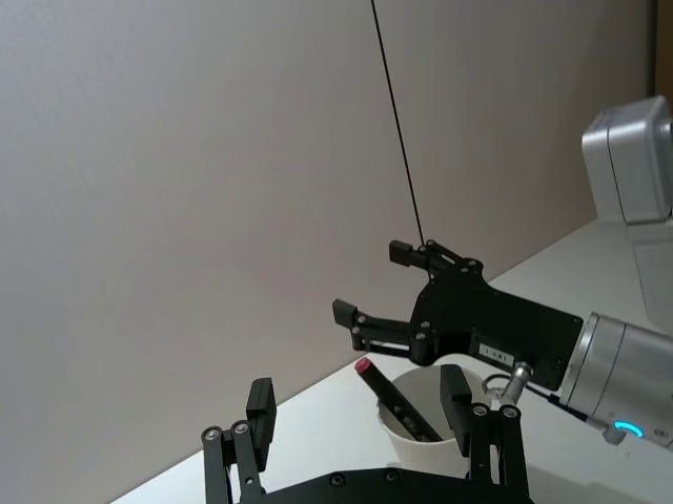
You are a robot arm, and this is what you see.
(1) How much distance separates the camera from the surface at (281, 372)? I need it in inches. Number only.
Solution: 20.0
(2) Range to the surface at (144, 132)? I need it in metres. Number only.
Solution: 0.396
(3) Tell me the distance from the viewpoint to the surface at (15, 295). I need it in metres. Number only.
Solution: 0.365
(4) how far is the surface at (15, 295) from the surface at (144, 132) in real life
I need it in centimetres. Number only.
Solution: 18.6
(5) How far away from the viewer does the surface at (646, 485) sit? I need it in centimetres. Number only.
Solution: 32.1
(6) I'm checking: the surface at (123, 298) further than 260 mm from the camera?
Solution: Yes.
